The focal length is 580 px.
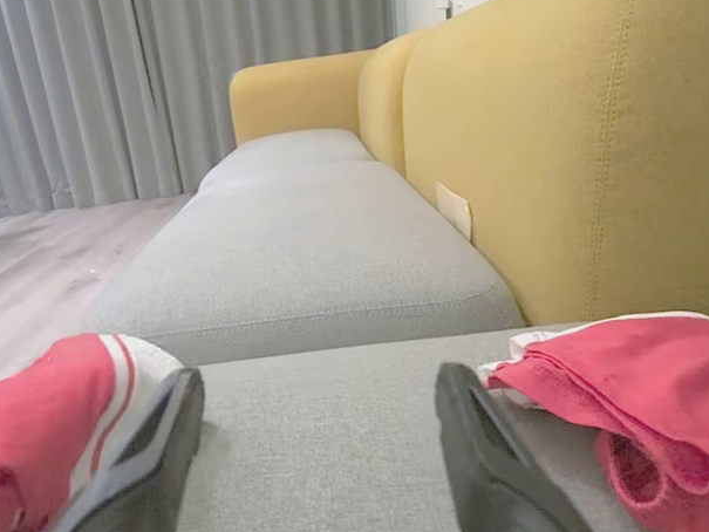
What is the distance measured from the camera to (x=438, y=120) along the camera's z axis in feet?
3.872

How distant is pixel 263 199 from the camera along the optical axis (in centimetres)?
114.1

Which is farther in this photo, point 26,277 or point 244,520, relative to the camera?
point 26,277

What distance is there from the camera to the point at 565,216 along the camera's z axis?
628mm

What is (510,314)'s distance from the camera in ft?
2.274

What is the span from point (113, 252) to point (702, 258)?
7.676 ft

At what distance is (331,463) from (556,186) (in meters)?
0.439

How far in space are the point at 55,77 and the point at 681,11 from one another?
3.782 meters

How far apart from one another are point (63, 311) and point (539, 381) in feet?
5.948

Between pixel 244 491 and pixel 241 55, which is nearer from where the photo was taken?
pixel 244 491

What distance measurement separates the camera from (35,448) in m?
0.217

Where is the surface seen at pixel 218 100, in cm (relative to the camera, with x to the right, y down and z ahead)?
(-85.0, -102.2, 368.4)

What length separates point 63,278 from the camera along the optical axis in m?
2.137

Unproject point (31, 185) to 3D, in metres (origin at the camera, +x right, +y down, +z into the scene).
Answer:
(-2.111, -0.527, 3.700)

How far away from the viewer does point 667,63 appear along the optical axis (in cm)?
54.3

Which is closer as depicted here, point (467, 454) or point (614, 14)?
point (467, 454)

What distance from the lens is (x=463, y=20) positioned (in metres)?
1.133
